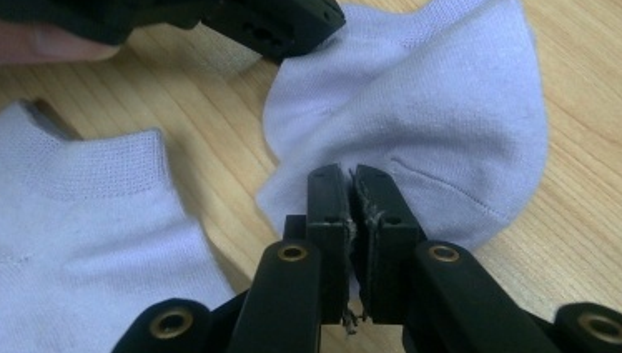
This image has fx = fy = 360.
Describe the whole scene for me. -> Two pale lavender socks lie on a light wood-grain surface, one at the left edge and one under the black gripper jaws. Another black gripper part reaches in at the top over the second sock. Part of a person's finger or hand shows at the upper left.
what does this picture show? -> A wrist-style view of black gripper jaws over a light purple sock on a wooden-looking surface, with a matching sock to the left.
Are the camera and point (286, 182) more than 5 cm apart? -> yes
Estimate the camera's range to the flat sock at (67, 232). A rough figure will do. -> I'd estimate 10 cm.
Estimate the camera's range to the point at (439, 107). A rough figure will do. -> Looks like 8 cm.
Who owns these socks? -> The photo can't tell us who owns them.
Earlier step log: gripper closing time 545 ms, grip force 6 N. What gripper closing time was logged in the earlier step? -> It was logged as 545 ms.
